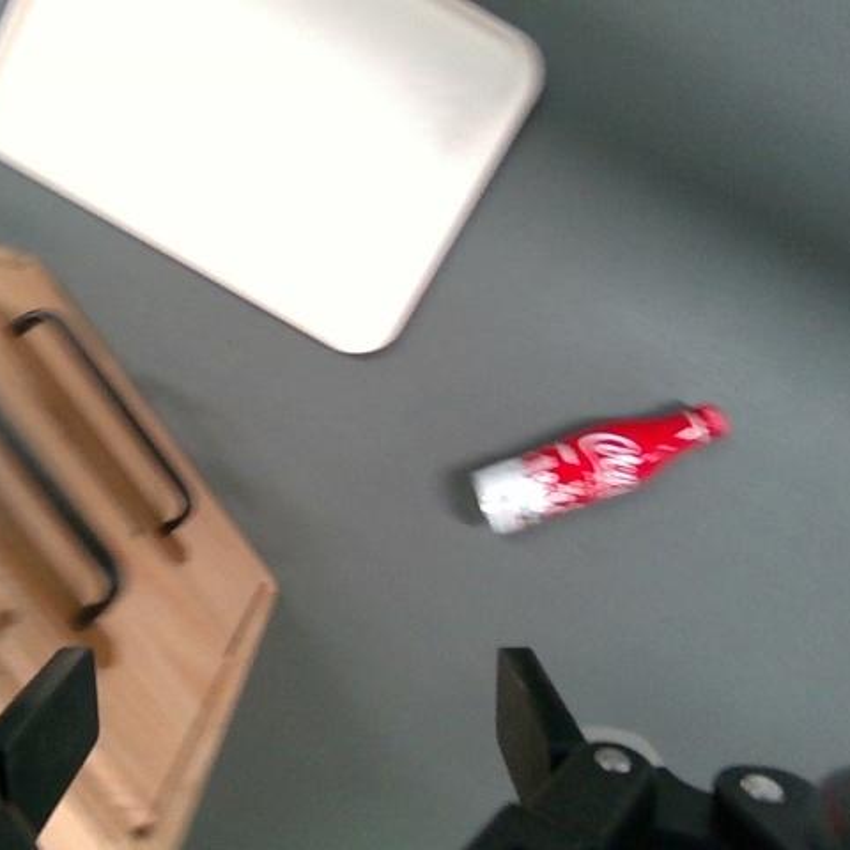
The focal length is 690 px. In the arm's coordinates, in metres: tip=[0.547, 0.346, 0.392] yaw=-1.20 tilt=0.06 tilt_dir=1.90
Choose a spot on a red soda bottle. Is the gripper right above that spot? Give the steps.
Red soda bottle: at (597, 464)
Where the gripper would land: (351, 427)
Gap right in the picture ≈ 0.187 m
Gap up in the picture ≈ -0.026 m
Picture right, in the arm's axes = (cos(yaw), sin(yaw)) = (cos(-1.20), sin(-1.20)) = (0.362, -0.932)
Picture up, in the arm's axes = (-sin(yaw), cos(yaw)) = (0.932, 0.362)
Move = gap right * picture right + gap up * picture up = 0.187 * (0.362, -0.932) + (-0.026) * (0.932, 0.362) = (0.043, -0.184) m
Target = tip + move = (0.547, 0.346) + (0.043, -0.184) = (0.590, 0.162) m
Length of the move = sqrt(0.043^2 + (-0.184)^2) = 0.189 m
Lined up (within 0.02 m)? 0.189 >= 0.02, so no
